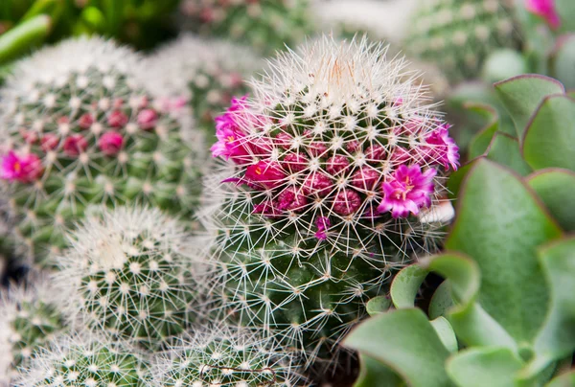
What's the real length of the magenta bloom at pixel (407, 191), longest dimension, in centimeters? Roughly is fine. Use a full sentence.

The physical length of the magenta bloom at pixel (407, 191) comes to roughly 2 cm.

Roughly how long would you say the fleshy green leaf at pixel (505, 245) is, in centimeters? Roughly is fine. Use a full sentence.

At full length, the fleshy green leaf at pixel (505, 245) measures close to 4 cm.

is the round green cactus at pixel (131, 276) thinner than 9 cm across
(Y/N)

Y

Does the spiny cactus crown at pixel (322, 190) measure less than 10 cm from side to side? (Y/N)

Y

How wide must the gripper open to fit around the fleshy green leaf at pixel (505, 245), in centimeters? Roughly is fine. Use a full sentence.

A grasp on the fleshy green leaf at pixel (505, 245) requires a jaw opening of about 3 cm.

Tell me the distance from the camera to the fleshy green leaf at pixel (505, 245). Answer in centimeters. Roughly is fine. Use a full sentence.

The distance between the camera and the fleshy green leaf at pixel (505, 245) comes out to 18 cm.

